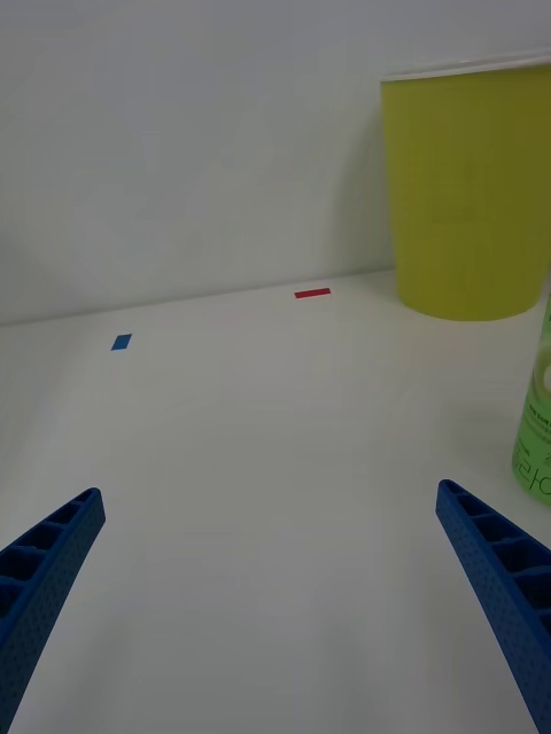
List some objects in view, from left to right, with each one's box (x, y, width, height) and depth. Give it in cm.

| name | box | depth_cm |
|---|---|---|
| blue tape piece | [111, 334, 21, 17] | 55.4 |
| red tape piece | [295, 288, 36, 11] | 59.2 |
| yellow bucket | [381, 54, 170, 266] | 37.5 |

